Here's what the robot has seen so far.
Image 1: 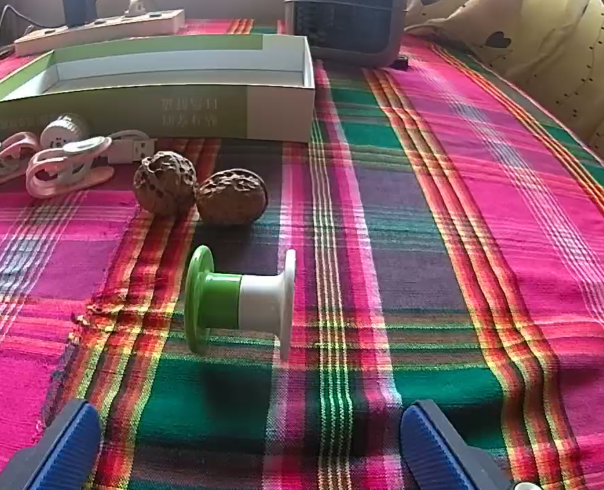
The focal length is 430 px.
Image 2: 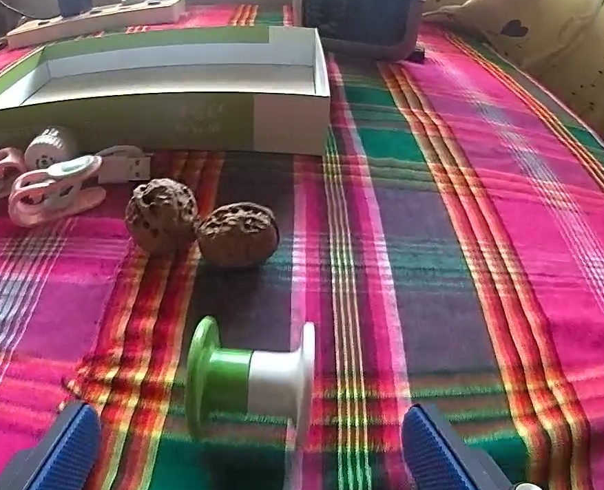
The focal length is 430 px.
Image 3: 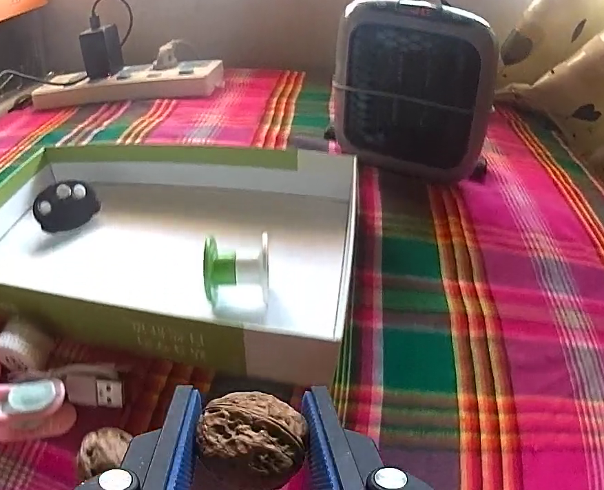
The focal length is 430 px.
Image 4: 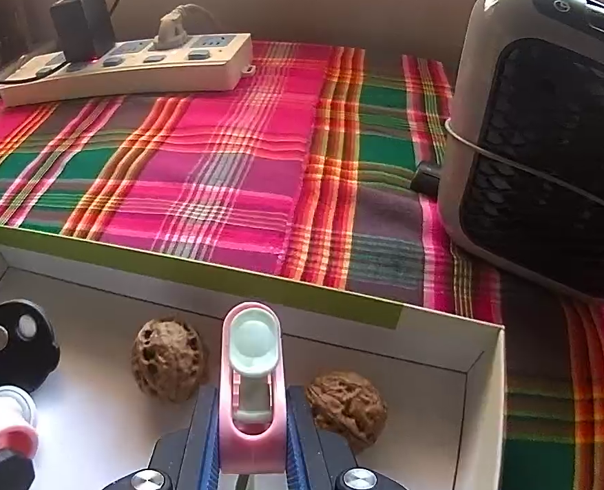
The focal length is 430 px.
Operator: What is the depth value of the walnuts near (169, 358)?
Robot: The distance from the camera to the walnuts near (169, 358) is 133mm.
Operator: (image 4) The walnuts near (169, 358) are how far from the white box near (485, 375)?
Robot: Straight-line distance, the white box near (485, 375) to the walnuts near (169, 358): 110mm.
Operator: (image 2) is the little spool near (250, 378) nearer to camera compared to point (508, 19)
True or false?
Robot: true
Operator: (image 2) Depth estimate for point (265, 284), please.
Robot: The distance between the camera and point (265, 284) comes out to 156mm.
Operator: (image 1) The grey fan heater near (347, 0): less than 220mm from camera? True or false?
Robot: false
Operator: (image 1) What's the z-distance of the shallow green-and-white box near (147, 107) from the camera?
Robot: The shallow green-and-white box near (147, 107) sits 229mm from the camera.
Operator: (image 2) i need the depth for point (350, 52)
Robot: The camera sees point (350, 52) at a depth of 365mm.
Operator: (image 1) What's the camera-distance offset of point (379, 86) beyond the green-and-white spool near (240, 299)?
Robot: Point (379, 86) is farther from the camera than the green-and-white spool near (240, 299) by 237mm.
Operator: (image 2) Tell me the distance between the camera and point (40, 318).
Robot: The z-distance from the camera to point (40, 318) is 135mm.
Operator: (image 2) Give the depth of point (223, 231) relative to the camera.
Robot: The depth of point (223, 231) is 144mm.
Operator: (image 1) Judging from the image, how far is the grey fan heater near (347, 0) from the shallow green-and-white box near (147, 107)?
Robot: The actual distance between the grey fan heater near (347, 0) and the shallow green-and-white box near (147, 107) is close to 240mm.
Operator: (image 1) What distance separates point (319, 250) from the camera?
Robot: The depth of point (319, 250) is 176mm.
